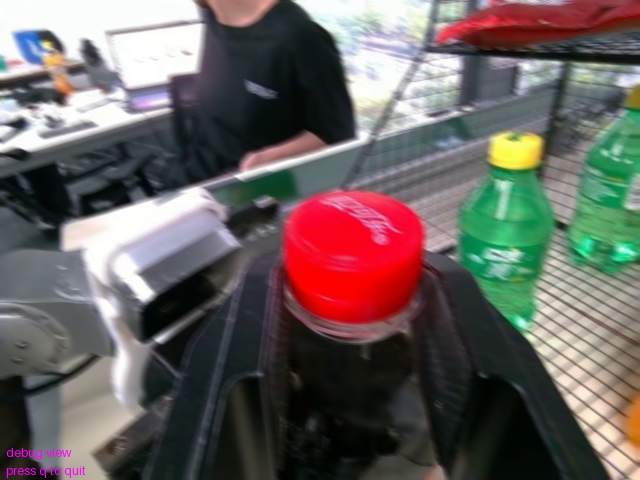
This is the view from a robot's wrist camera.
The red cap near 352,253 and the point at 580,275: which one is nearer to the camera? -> the red cap near 352,253
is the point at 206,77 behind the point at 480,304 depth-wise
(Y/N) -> Y
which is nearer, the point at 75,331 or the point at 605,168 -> the point at 75,331
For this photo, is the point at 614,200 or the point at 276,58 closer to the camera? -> the point at 614,200
